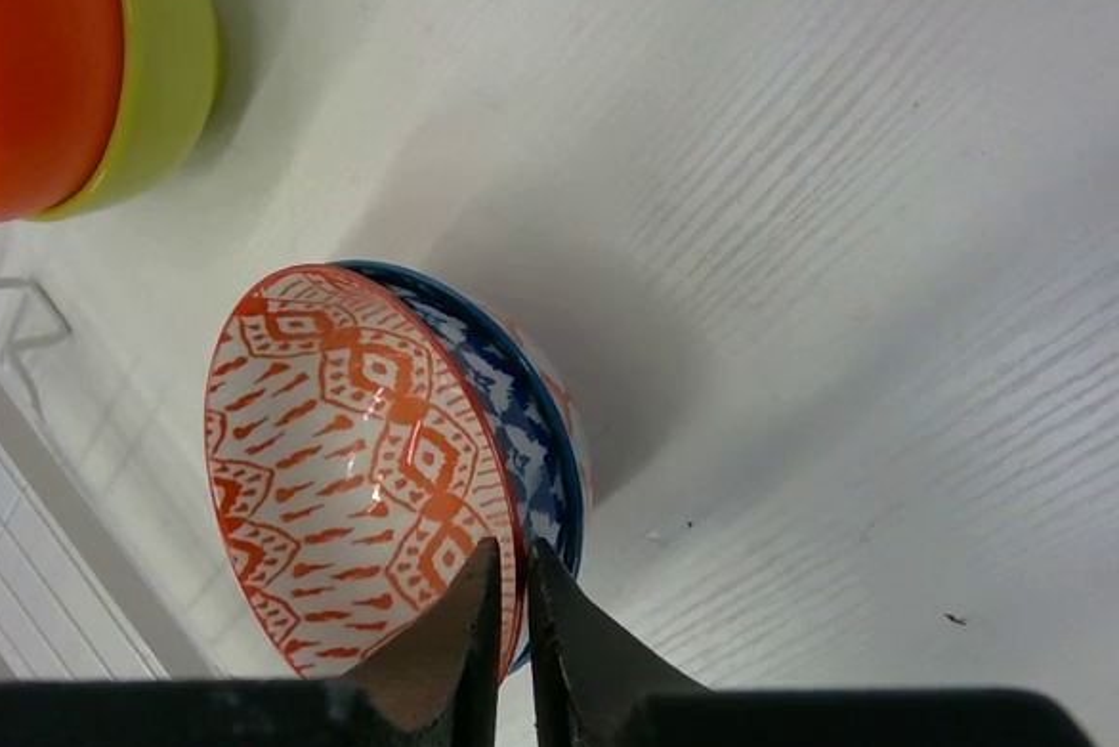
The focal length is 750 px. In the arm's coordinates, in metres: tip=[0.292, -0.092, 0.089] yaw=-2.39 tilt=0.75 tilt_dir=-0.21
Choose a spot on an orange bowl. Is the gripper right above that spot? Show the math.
Orange bowl: at (8, 62)
Spot straight below the gripper: (526, 530)
Offset right in the image: about -0.127 m
Offset up in the image: about 0.097 m
Image right, in the arm's axes = (cos(yaw), sin(yaw)) = (cos(-2.39), sin(-2.39)) = (-0.731, -0.683)
Image up, in the arm's axes = (-sin(yaw), cos(yaw)) = (0.683, -0.731)
Move = offset right * image right + offset up * image up = -0.127 * (-0.731, -0.683) + 0.097 * (0.683, -0.731) = (0.159, 0.016) m
New position = tip + move = (0.292, -0.092) + (0.159, 0.016) = (0.451, -0.076) m
Distance to move = sqrt(0.159^2 + 0.016^2) = 0.160 m
Lined up (within 0.02 m)? 0.160 >= 0.02, so no
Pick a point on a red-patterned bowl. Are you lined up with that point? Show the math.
Red-patterned bowl: at (361, 482)
Spot straight below the gripper: (526, 530)
Offset right in the image: about -0.081 m
Offset up in the image: about -0.016 m (as if seen from straight overhead; perspective puts the point's pixel above the landing spot)
Image right, in the arm's axes = (cos(yaw), sin(yaw)) = (cos(-2.39), sin(-2.39)) = (-0.731, -0.683)
Image up, in the arm's axes = (-sin(yaw), cos(yaw)) = (0.683, -0.731)
Move = offset right * image right + offset up * image up = -0.081 * (-0.731, -0.683) + (-0.016) * (0.683, -0.731) = (0.048, 0.067) m
New position = tip + move = (0.292, -0.092) + (0.048, 0.067) = (0.340, -0.025) m
Distance to move = sqrt(0.048^2 + 0.067^2) = 0.082 m
Lined up (within 0.02 m)? 0.082 >= 0.02, so no
